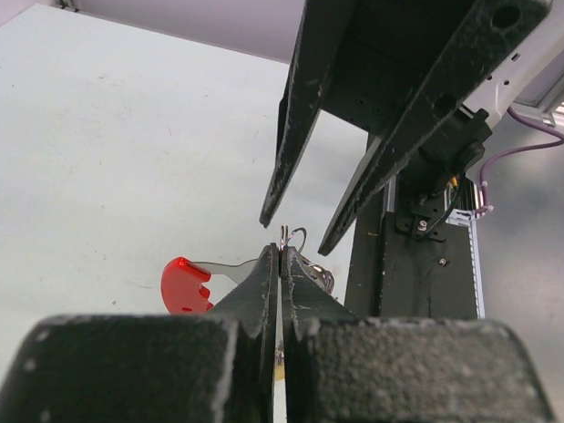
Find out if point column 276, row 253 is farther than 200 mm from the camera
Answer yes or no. no
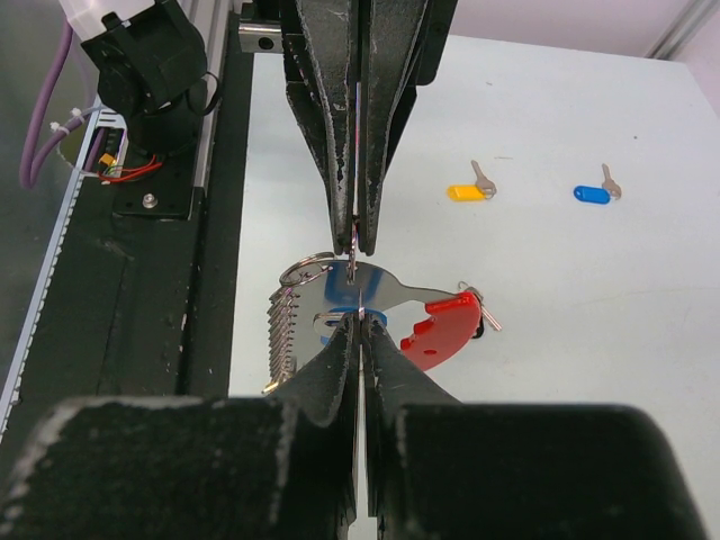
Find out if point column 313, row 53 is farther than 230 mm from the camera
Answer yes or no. no
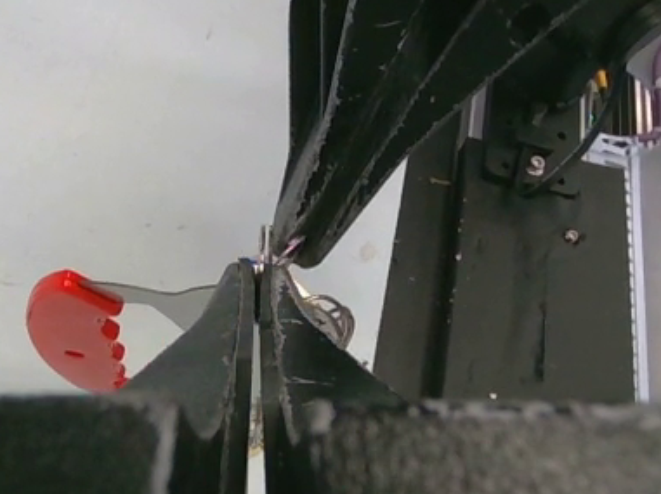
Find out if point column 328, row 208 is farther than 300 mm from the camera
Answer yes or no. no
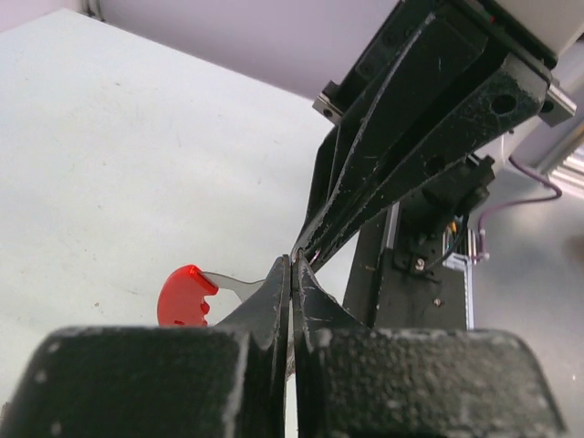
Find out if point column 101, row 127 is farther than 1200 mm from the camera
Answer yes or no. no
